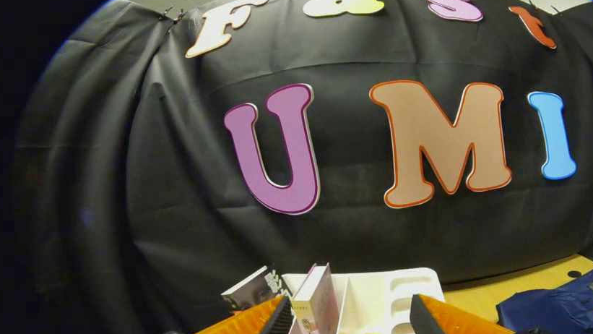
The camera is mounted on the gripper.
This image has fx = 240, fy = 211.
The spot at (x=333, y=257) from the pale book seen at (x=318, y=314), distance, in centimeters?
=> 27.0
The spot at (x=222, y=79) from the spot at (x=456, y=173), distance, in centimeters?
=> 68.3
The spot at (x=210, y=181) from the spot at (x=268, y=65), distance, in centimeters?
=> 39.2
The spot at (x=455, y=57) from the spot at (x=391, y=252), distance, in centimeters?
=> 59.5
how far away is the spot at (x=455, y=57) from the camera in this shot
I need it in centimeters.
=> 41.7
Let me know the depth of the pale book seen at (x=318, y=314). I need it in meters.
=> 0.295
